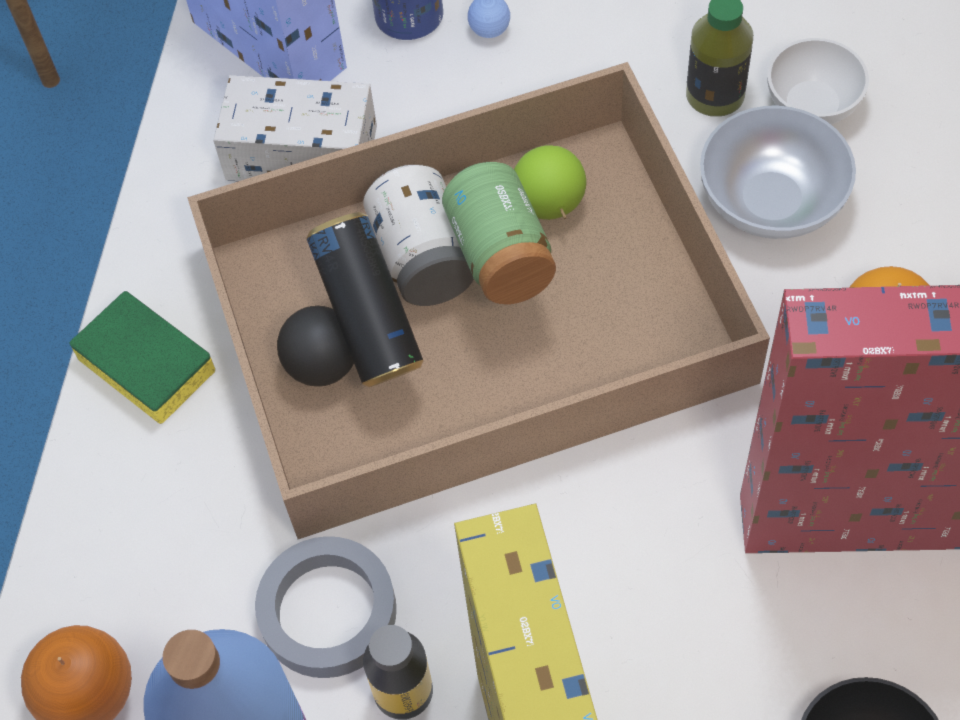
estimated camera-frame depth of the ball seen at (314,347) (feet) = 4.3
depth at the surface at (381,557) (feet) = 4.2
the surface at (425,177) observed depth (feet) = 4.5
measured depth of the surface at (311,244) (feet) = 4.3
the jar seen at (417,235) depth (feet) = 4.4
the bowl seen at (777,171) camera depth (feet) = 4.7
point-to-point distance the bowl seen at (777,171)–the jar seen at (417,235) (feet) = 1.1
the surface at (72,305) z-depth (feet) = 7.5
